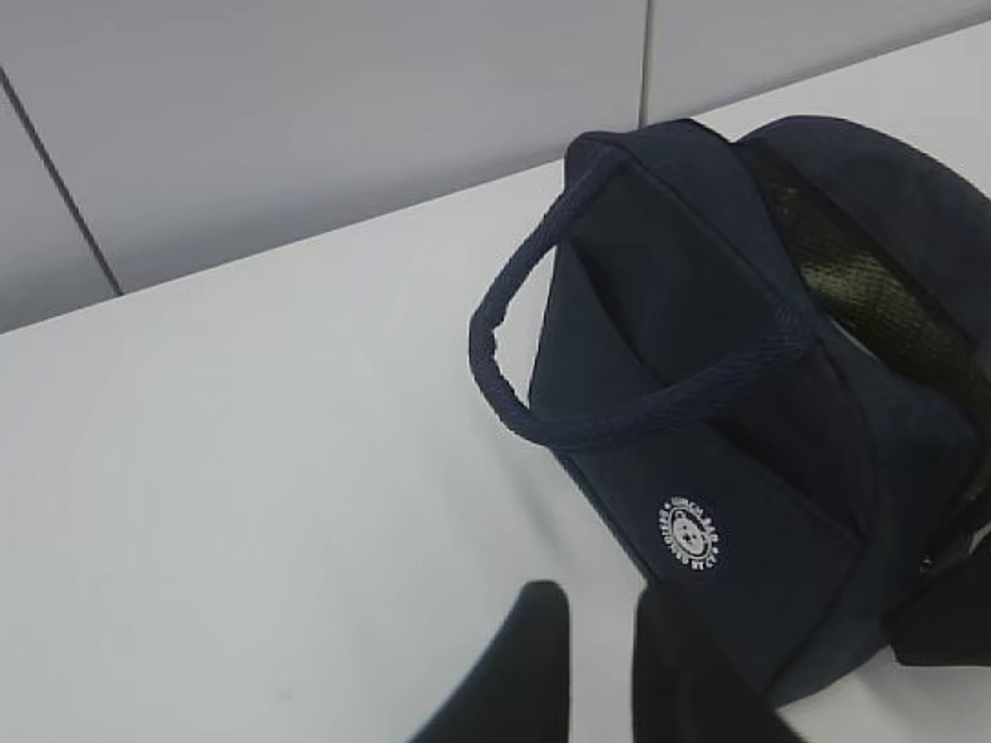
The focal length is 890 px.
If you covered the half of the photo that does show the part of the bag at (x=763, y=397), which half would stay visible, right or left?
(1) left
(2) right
1
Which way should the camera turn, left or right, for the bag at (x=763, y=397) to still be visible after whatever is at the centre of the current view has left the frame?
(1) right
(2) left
1
